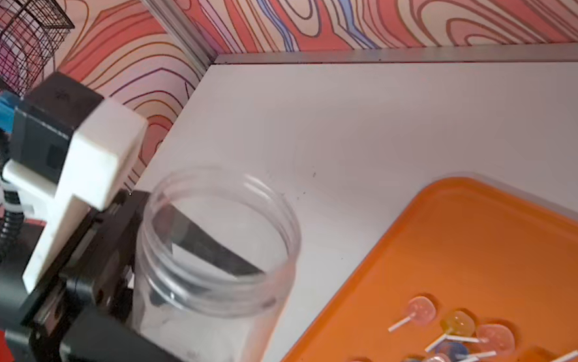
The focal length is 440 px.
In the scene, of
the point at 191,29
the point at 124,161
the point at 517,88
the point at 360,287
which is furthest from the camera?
the point at 191,29

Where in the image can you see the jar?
[216, 264]

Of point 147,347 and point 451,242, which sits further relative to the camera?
point 451,242

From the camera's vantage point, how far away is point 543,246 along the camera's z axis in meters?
0.41

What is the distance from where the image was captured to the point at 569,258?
40.4 cm

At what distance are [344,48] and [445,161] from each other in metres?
0.26

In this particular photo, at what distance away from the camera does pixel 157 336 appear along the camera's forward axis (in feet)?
0.64

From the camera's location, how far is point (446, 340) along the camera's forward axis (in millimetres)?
408

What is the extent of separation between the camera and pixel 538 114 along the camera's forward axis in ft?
1.58

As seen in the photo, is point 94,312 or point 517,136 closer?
point 94,312

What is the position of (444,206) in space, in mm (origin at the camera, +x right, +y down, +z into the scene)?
(136, 21, 470)

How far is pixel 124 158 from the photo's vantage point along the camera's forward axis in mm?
161

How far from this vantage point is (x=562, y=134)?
46.3cm

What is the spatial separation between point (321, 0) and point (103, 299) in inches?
20.97

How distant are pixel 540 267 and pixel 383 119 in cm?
21.9

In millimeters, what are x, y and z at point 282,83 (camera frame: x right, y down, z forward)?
(-18, -142, 697)

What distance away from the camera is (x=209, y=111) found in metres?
0.76

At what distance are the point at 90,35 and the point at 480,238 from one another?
0.64 m
